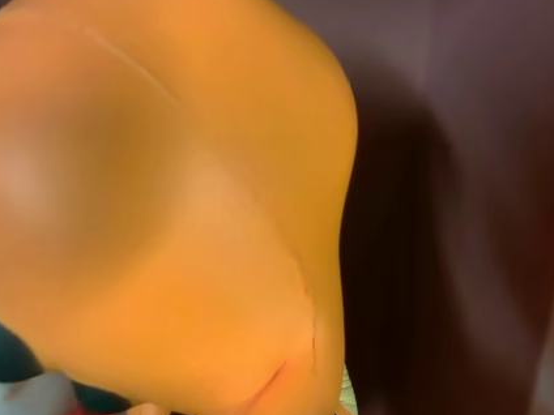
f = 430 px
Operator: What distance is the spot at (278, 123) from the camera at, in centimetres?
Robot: Approx. 7.4 cm.
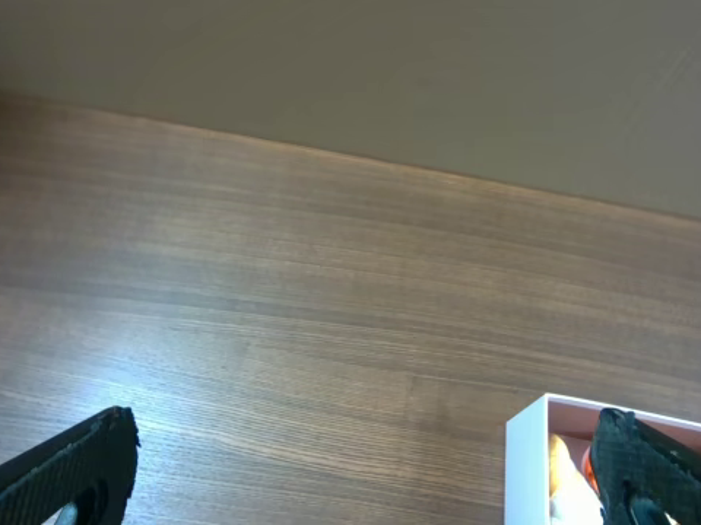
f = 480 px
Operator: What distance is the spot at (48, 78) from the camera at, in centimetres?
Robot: Approx. 61.7 cm.
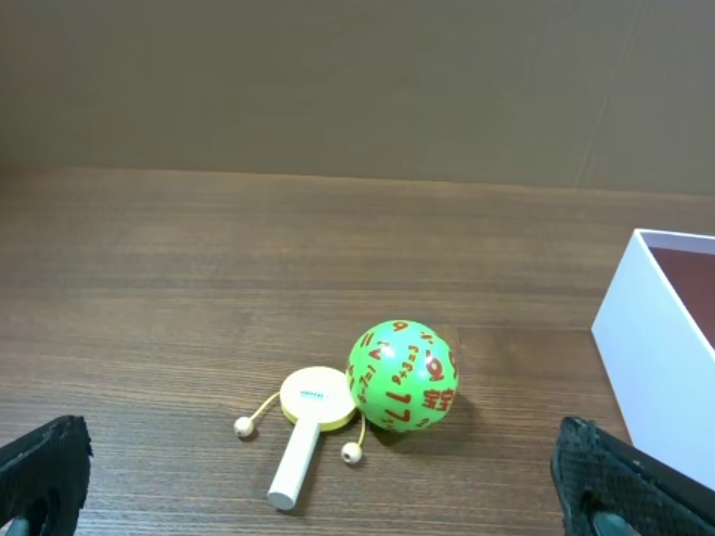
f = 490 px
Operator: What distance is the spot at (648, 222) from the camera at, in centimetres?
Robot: Approx. 55.9 cm.
